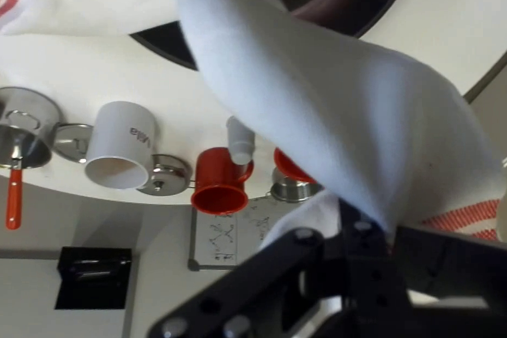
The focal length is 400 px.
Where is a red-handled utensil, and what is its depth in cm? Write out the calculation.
Position in the image: (13, 211)
Endpoints: (13, 229), (15, 161)
Apparent size = sqrt((15 - 13)^2 + (229 - 161)^2) = 68 px
Actual size ≈ 9.7 cm
Distance = focal length * actual size / apparent size = 400 * 9.7 / 68 = 57.1 cm
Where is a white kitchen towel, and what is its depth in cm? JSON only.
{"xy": [280, 89], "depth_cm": 14.0}
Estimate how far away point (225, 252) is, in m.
1.592
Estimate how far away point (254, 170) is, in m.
0.719
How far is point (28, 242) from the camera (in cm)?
140.1
